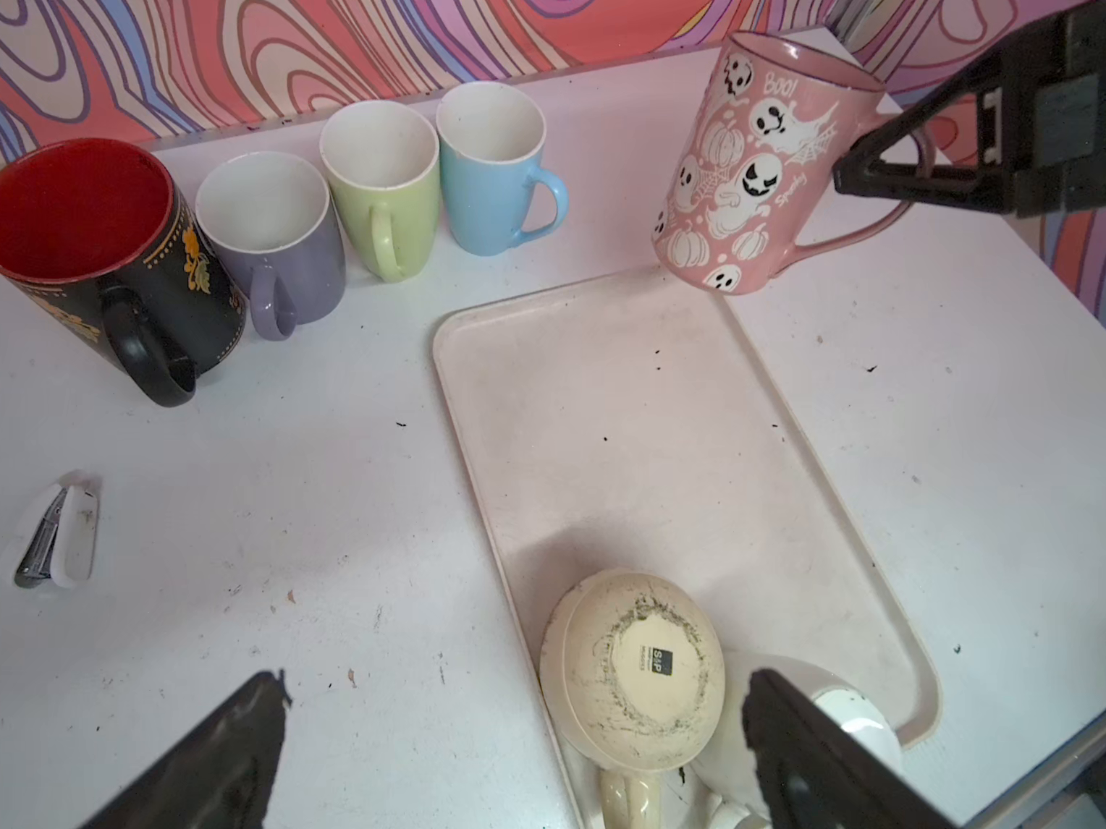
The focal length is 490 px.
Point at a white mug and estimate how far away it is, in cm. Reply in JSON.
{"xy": [725, 764], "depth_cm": 26.6}
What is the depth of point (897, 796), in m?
0.064
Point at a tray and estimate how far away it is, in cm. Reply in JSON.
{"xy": [638, 456], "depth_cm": 38.3}
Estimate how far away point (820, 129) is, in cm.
24.7
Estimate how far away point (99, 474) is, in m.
0.335
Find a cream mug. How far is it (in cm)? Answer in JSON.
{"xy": [629, 652], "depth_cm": 24.5}
